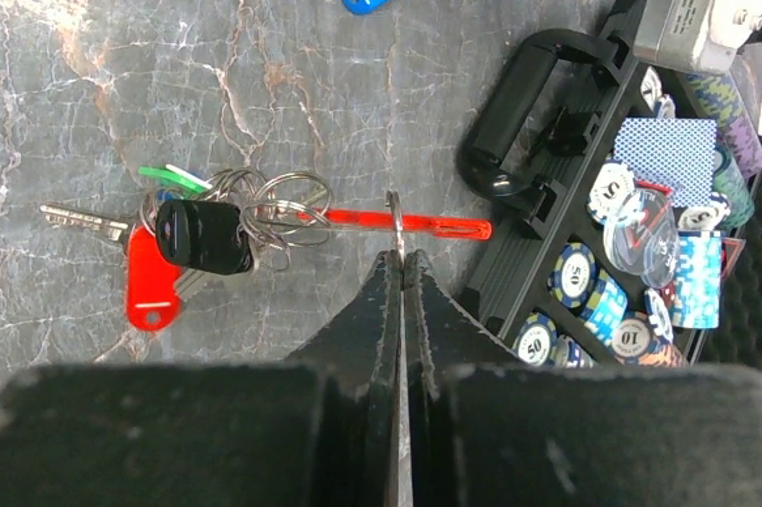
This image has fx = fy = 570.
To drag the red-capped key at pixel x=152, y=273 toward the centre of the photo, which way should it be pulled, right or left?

Right.

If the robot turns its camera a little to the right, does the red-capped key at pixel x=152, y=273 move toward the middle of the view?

No.

